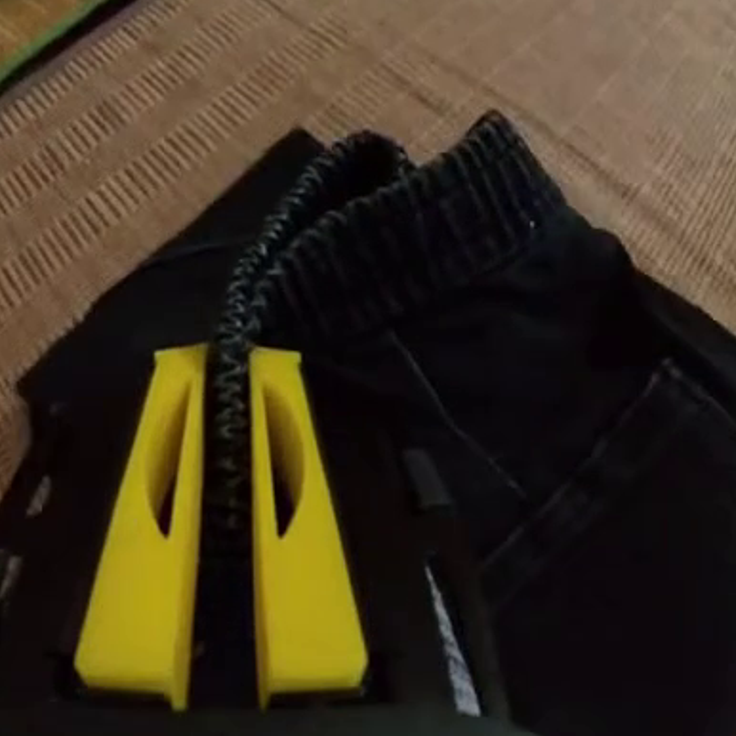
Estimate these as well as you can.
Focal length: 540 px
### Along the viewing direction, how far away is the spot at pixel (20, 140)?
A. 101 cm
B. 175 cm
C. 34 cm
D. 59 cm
C

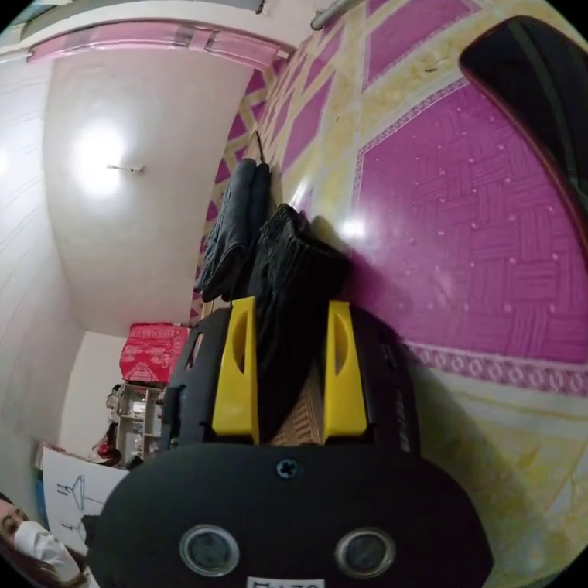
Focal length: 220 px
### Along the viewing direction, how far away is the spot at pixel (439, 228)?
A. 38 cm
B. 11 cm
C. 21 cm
B

